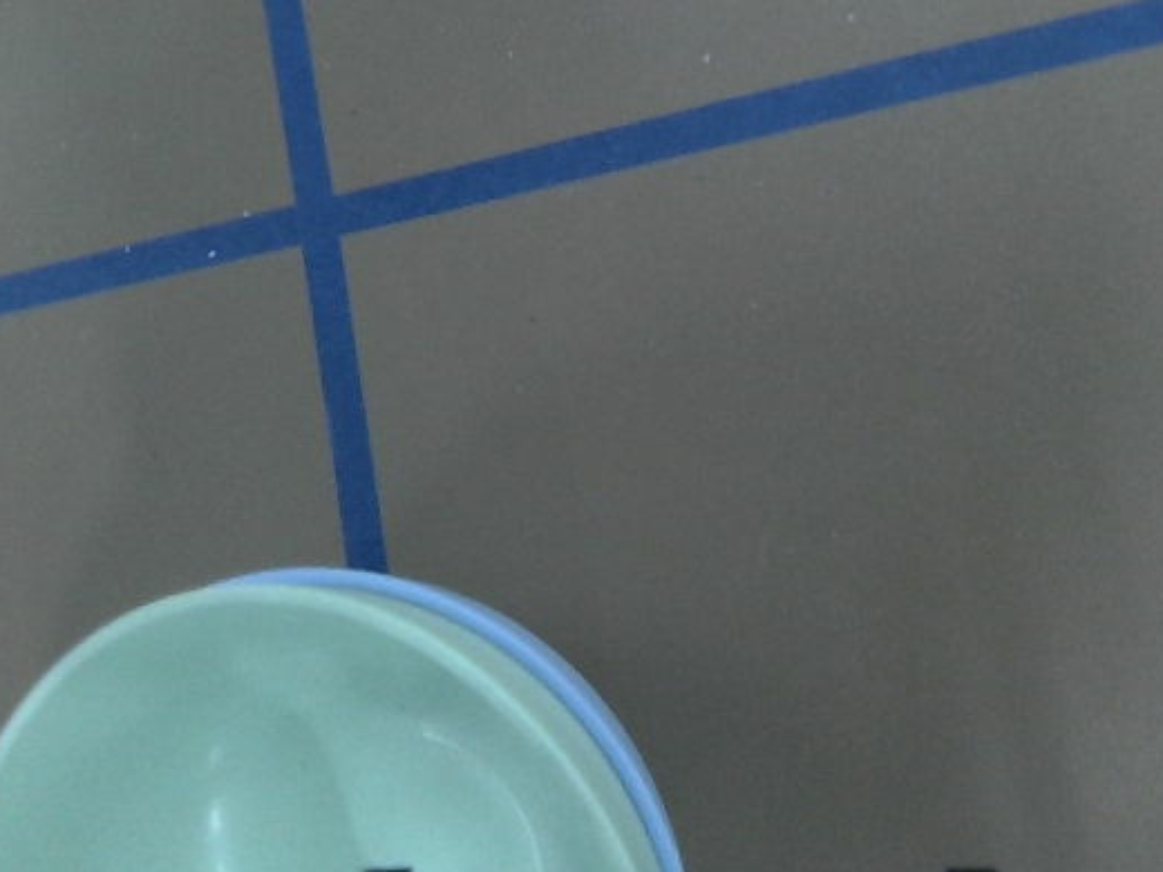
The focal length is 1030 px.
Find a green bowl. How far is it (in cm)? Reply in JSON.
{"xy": [287, 721], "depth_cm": 22.0}
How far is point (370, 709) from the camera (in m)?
0.220
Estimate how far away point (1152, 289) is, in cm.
21.1
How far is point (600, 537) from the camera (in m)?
0.230
